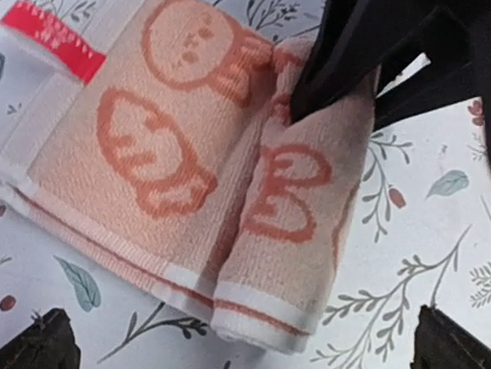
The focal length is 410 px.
The remaining forward travel before the fingers are even with the red tag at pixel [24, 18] is 9.0 cm.
To be in line with the red tag, the fingertips should slide 9.0 cm left.
Lining the jaws up with the towel at pixel [170, 165] requires a translation of 2.9 cm left and 0.7 cm up.
Moving straight along its axis, the tool tip reaches the level of the towel at pixel [170, 165] after 7.2 cm.
